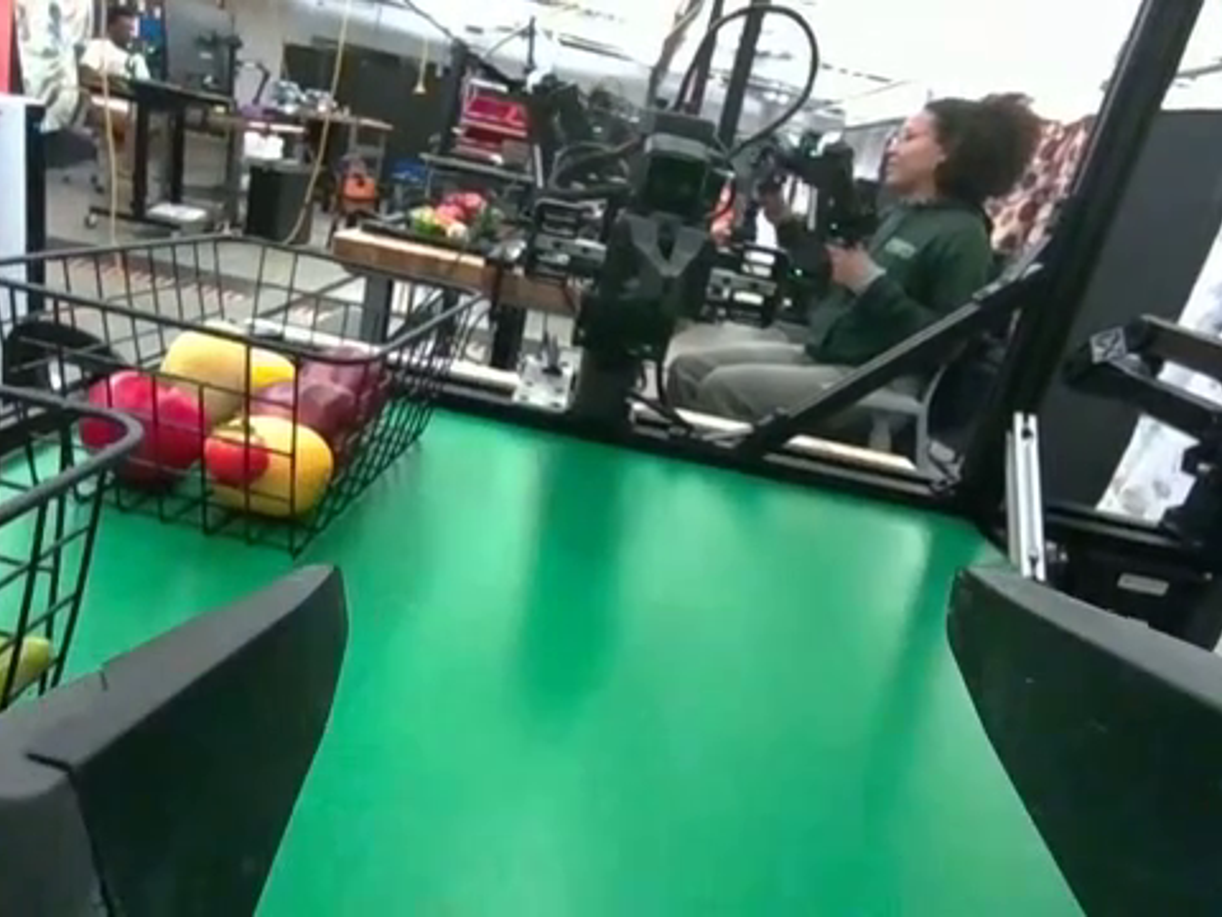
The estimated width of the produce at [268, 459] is 7 cm.
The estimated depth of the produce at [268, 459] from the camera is 46 cm.
